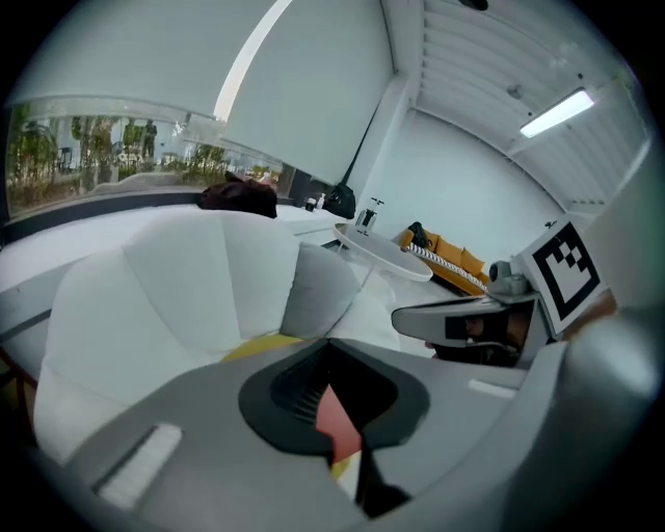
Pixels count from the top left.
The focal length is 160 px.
The distance between the lens and point (376, 180) is 2.30 m.
The distance between the lens and point (379, 205) is 2.80 m.
The distance between the lens and point (391, 191) is 2.65 m.
The distance between the lens and point (387, 137) is 1.66 m.
